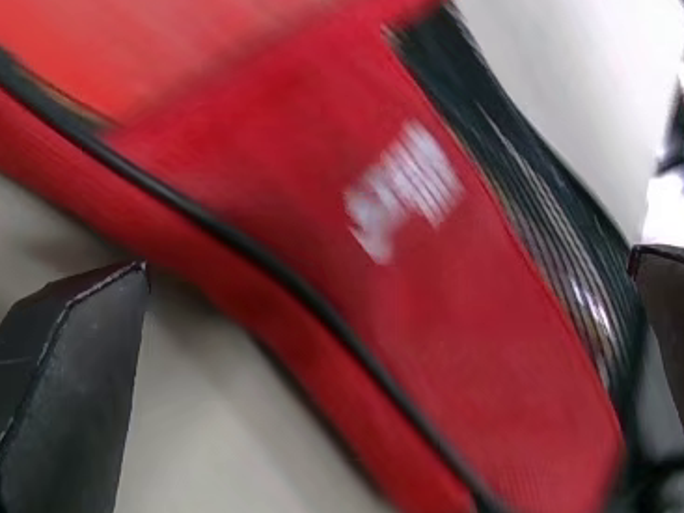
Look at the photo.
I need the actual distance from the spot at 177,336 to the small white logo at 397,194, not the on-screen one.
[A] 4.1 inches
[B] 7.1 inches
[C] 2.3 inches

[C] 2.3 inches

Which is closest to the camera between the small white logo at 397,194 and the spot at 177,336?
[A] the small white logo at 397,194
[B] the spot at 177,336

[B] the spot at 177,336

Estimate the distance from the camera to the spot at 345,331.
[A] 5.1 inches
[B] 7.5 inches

[A] 5.1 inches

